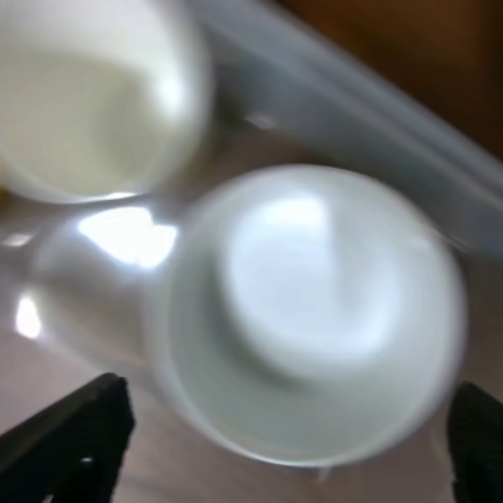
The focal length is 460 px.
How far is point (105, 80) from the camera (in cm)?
20.0
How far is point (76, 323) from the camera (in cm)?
24.1
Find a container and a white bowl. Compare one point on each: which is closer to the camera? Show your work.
Container: pixel (16, 320), depth: about 23.9 cm
White bowl: pixel (308, 315), depth: about 21.5 cm
Depths: 21.5 < 23.9
Answer: white bowl
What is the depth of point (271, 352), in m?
0.224
